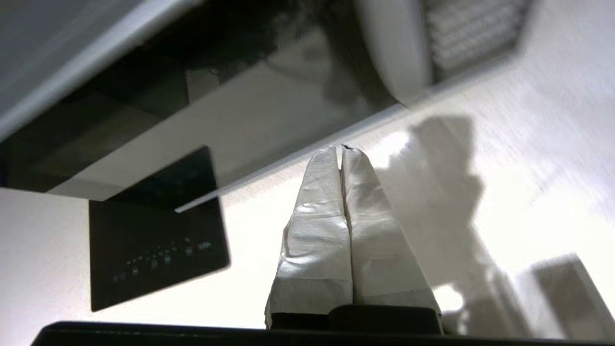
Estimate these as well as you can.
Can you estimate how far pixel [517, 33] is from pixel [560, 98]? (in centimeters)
8.5 cm
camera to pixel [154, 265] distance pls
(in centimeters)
51.7 cm
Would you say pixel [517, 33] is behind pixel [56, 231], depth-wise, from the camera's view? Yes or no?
No
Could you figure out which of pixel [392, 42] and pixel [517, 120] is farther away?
Pixel [517, 120]
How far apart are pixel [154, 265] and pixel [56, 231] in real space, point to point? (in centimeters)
35.2 cm
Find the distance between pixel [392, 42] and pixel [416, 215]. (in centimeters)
19.6 cm
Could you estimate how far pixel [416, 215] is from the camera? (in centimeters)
35.2 cm
